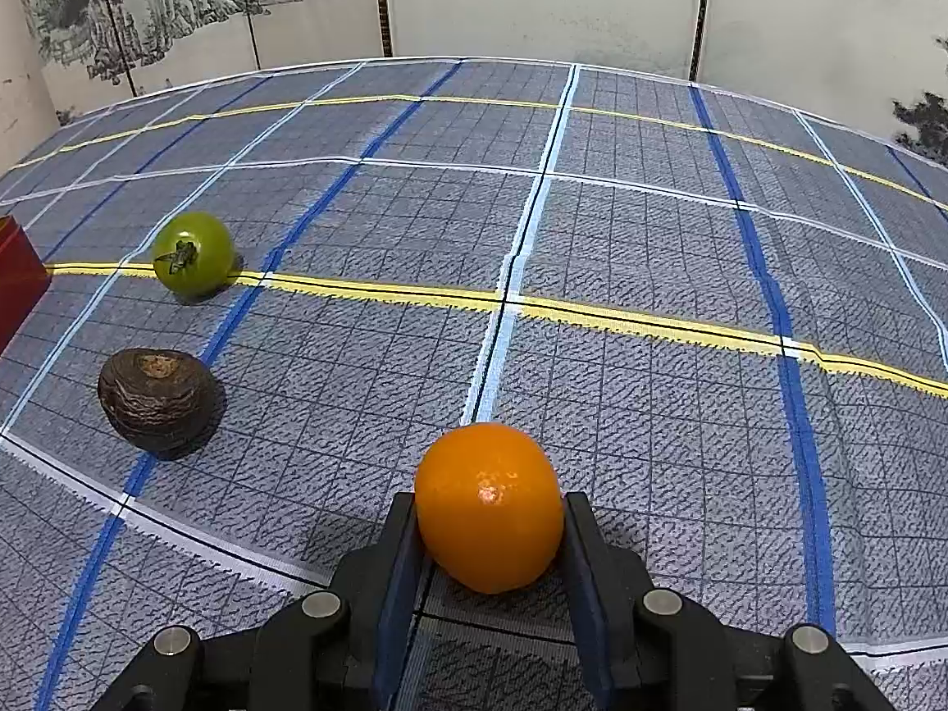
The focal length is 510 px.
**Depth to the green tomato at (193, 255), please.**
17.3 cm

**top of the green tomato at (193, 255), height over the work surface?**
3.2 cm

